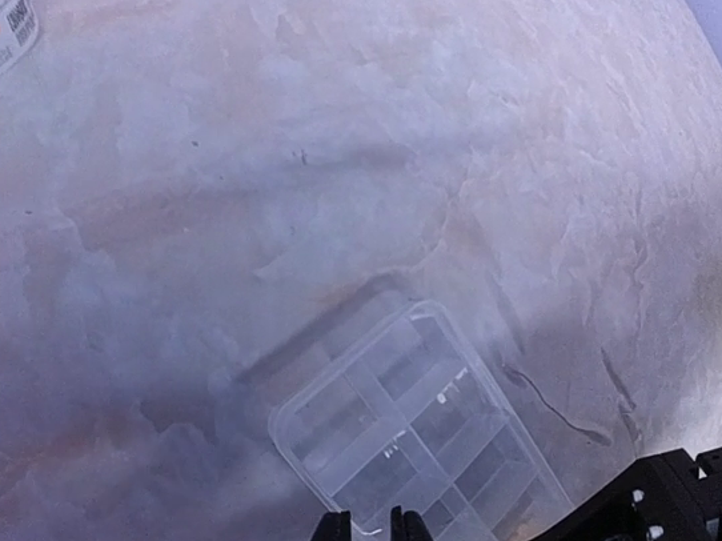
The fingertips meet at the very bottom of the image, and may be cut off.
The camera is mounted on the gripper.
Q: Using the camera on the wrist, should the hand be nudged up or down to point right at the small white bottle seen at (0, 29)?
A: up
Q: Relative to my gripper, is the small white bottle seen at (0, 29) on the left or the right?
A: left
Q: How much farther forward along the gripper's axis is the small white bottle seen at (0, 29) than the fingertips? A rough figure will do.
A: roughly 2 in
